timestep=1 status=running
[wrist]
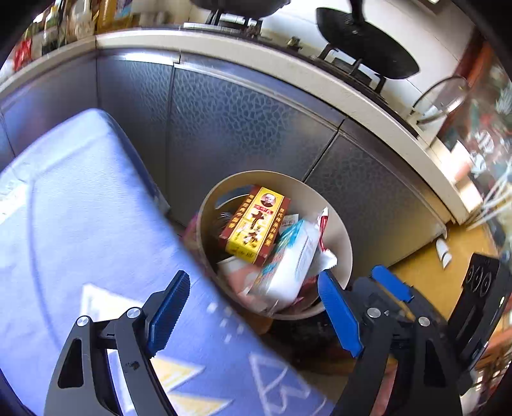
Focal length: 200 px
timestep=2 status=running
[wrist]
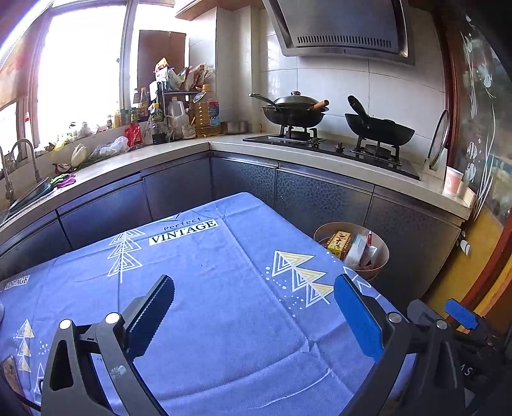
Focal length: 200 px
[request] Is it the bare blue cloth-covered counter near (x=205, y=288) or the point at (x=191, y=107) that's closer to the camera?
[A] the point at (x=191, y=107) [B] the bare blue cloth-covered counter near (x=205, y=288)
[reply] [B]
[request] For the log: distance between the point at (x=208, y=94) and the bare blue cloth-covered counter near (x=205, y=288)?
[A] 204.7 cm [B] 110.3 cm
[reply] [B]
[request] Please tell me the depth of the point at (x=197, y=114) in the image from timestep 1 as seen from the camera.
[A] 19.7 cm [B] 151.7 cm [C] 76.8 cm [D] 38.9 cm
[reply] [D]
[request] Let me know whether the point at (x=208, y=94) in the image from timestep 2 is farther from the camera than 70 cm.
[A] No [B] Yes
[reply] [B]
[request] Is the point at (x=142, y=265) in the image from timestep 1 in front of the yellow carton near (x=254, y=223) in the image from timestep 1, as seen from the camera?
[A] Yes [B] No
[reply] [A]
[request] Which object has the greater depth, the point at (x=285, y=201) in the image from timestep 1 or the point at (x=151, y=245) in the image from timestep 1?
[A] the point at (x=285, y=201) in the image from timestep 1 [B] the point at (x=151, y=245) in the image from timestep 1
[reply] [A]
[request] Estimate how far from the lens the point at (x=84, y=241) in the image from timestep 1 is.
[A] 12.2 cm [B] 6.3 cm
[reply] [A]
